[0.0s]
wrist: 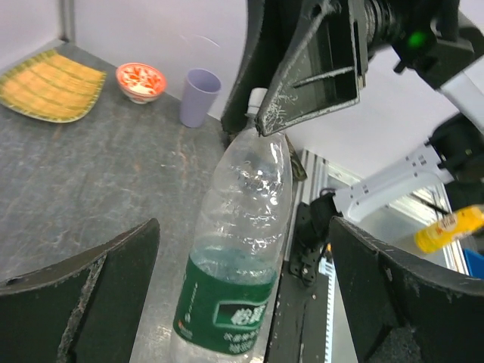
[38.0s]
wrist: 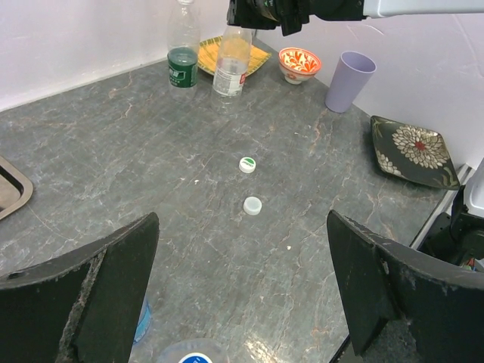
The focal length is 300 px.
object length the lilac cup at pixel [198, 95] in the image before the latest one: 0.144 metres
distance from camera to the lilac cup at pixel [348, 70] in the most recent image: 0.660 metres
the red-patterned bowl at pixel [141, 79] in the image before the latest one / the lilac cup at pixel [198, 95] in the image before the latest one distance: 0.185 metres
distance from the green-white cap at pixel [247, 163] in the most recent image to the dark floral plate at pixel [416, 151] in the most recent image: 0.426 metres
